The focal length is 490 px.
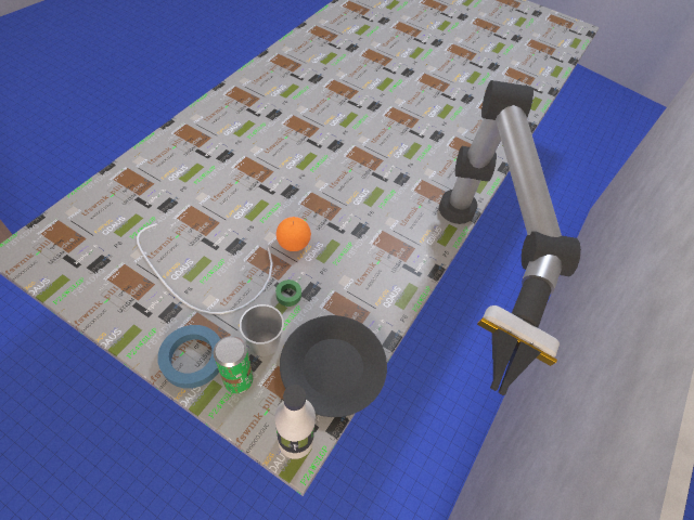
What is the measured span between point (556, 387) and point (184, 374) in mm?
805

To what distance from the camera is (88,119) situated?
2.295 m

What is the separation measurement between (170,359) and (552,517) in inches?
26.87

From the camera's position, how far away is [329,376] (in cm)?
90.7

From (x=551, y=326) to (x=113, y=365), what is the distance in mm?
1447

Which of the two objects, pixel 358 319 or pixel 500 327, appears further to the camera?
pixel 358 319

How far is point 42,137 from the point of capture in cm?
221.1

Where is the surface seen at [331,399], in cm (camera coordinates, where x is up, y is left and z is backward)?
(-25.0, 2.8, -88.1)

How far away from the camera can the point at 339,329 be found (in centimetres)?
95.5

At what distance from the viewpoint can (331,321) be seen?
3.140ft

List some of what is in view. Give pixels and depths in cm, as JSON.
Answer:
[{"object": "can", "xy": [233, 364], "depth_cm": 77.3}, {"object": "cup", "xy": [261, 328], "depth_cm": 94.3}, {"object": "plate", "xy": [334, 364], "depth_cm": 92.1}]

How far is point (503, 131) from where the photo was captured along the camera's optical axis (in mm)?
839

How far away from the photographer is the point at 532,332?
0.698m

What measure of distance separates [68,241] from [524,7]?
1.633 metres

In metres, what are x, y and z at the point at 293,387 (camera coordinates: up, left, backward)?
(-0.171, 0.072, -0.659)

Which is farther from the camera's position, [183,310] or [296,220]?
[296,220]

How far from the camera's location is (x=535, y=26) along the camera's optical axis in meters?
1.660

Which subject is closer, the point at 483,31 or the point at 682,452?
the point at 682,452
